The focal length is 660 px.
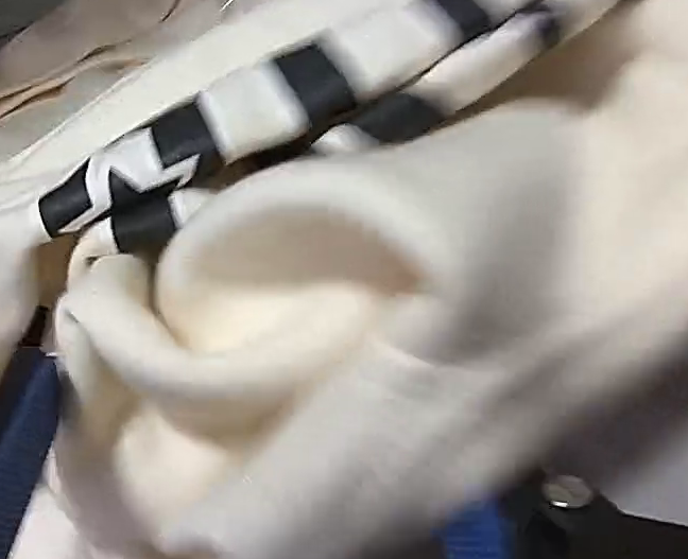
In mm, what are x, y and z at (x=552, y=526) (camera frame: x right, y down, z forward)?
(28, 32, 78)

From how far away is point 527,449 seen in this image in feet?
0.297

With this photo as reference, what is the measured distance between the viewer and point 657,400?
15.9 cm

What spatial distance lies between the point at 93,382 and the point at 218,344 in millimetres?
25

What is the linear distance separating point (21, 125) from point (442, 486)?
384 mm

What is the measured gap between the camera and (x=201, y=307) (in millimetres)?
99

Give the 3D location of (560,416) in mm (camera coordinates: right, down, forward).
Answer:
(33, 21, 92)

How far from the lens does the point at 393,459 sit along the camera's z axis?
85 millimetres

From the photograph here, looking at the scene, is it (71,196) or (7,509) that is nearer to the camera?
(7,509)

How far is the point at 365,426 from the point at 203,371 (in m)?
0.026

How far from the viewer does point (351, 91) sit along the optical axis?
9.4 cm

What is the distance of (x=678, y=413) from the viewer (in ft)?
0.506

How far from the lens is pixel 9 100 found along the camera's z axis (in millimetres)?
409

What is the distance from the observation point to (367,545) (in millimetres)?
87

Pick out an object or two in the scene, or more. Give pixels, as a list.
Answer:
- cream sweatshirt (439, 247)
